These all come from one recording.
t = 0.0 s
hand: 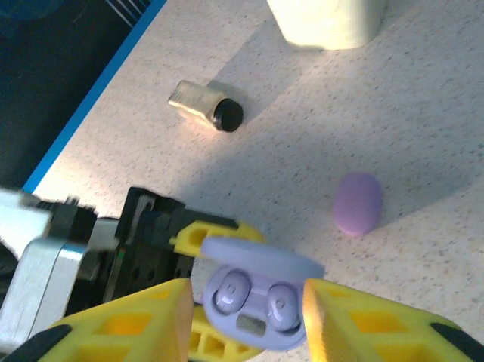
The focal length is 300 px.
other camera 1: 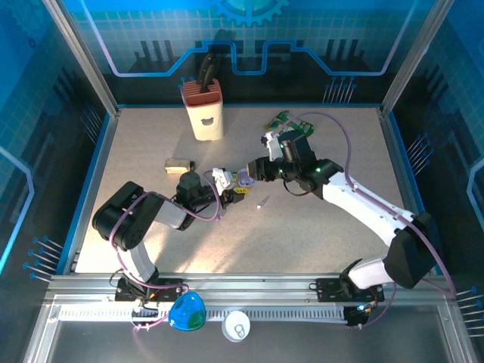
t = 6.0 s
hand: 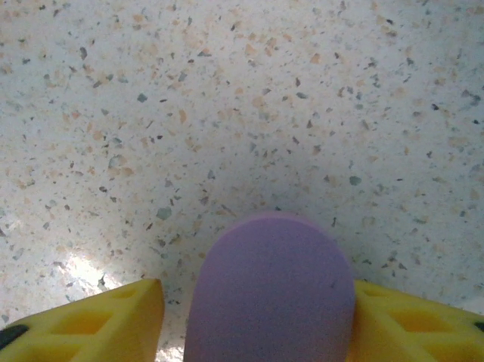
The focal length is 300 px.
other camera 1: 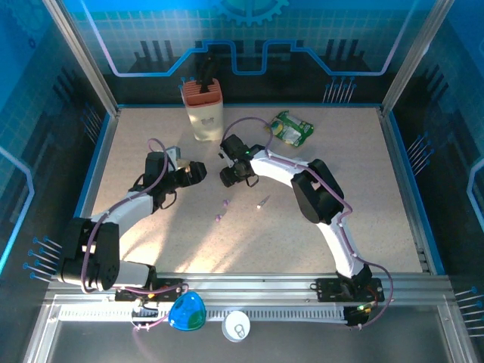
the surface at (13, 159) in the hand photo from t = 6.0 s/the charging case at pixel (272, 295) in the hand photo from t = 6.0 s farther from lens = The surface at (13, 159) in the hand photo from t = 6.0 s.
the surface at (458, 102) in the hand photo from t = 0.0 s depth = 28.7 cm.
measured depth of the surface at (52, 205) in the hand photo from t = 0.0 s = 12.7 cm.
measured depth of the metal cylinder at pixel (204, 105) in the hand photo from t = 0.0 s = 37.8 cm.
